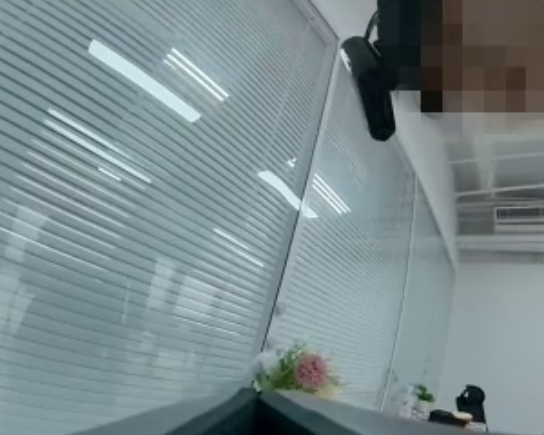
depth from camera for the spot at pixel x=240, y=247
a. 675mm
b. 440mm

a.

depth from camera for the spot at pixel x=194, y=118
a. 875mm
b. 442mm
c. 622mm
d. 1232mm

c.

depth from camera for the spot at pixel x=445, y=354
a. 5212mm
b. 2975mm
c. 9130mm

b.

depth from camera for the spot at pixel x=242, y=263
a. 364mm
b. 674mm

b.

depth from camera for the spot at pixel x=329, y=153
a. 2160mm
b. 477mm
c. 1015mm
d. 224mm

c.

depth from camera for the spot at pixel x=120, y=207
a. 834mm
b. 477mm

b.

